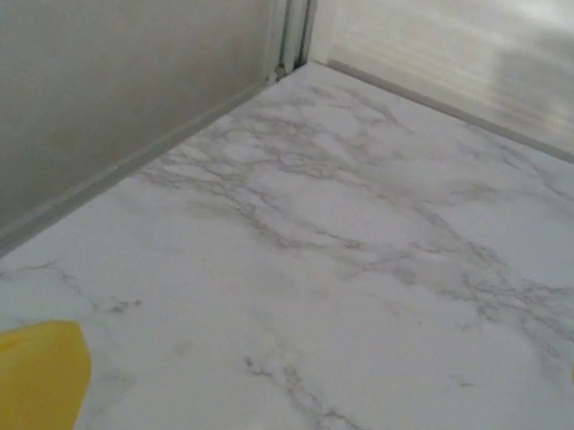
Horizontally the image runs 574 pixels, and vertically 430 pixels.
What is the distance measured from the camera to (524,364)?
254 millimetres

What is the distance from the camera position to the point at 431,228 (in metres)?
0.328

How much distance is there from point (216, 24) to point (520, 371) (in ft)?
1.209

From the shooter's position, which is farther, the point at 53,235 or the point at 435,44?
the point at 435,44

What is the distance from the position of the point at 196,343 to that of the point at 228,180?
0.131 m

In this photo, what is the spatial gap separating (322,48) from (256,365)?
0.400 meters

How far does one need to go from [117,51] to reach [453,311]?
28.9cm

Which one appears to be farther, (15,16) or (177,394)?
(15,16)

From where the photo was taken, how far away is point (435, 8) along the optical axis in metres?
0.445

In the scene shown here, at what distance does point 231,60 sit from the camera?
0.484 m

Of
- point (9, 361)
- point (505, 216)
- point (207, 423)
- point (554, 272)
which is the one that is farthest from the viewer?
point (505, 216)

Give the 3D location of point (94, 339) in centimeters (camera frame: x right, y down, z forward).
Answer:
(-9.1, 5.9, 23.9)

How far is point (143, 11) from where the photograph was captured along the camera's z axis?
356 mm

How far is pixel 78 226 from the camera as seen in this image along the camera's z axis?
0.292m

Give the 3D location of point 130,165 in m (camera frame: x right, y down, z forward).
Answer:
(-0.128, -0.041, 0.406)

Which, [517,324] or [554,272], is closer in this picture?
[517,324]

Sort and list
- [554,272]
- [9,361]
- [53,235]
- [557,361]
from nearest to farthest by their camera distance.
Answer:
[9,361]
[557,361]
[53,235]
[554,272]

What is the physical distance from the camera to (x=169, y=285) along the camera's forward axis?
26.8cm

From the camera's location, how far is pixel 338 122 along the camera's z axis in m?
0.419

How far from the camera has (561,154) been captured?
43.9 cm

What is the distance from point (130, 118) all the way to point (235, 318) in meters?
0.215

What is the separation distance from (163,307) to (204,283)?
1.00 inches

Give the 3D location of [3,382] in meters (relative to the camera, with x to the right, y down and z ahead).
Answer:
(-0.044, 0.026, 0.079)
